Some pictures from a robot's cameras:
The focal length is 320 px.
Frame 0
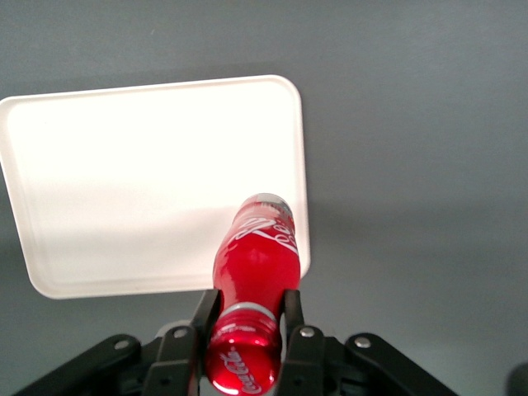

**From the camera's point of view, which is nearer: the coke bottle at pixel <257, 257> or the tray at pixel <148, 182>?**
coke bottle

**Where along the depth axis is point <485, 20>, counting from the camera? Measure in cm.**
37.2

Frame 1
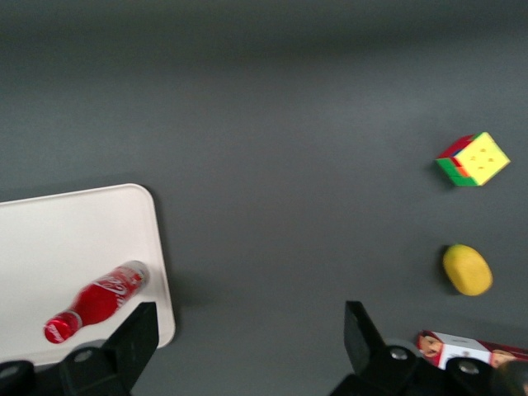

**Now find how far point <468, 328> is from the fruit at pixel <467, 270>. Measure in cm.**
12.5

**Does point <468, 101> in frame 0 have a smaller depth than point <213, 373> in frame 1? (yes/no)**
yes

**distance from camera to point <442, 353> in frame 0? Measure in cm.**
46.2

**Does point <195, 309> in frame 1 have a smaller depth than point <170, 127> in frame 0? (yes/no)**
no

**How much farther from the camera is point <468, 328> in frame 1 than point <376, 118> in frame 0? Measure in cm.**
12.6

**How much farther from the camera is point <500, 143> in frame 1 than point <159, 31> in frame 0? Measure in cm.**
12.9

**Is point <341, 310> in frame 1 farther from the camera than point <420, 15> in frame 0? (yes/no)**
yes

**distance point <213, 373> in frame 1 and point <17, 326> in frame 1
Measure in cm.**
32.4

